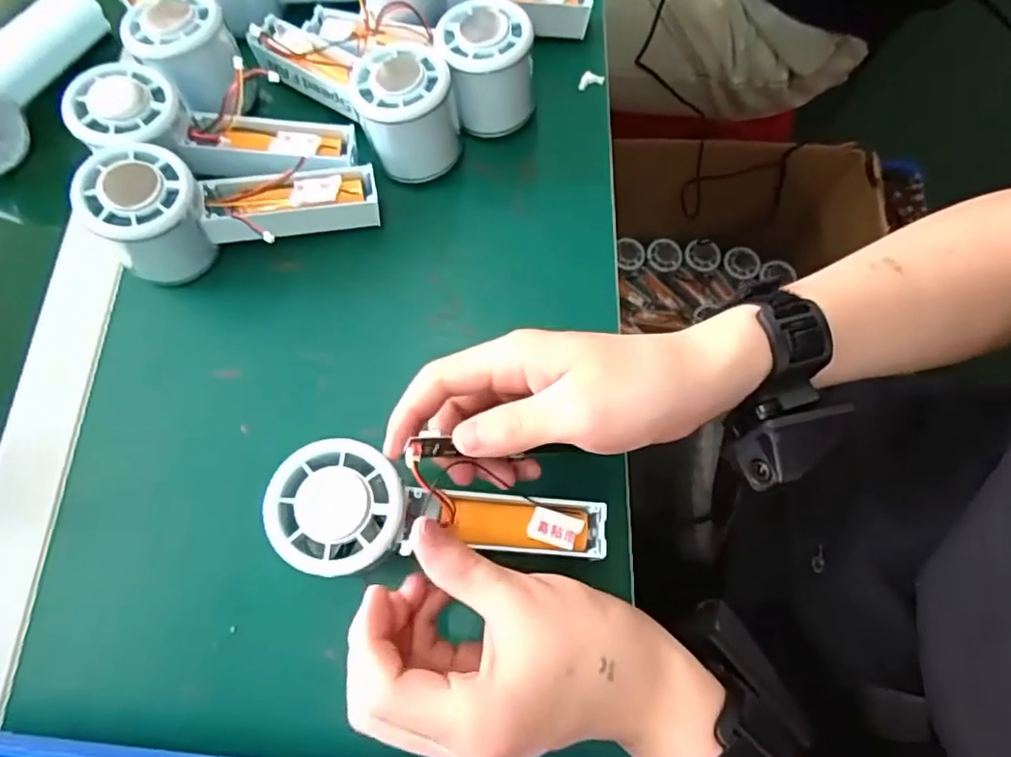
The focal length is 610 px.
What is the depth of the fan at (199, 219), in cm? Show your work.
Opposite edges: (69, 196), (380, 225)
True span ≈ 18.0 cm
Span in the image = √((380 − 69)² + (225 − 196)²) = 312 px
Distance = focal length × true span / span in the image = 610 × 18.0 / 312 = 35.2 cm
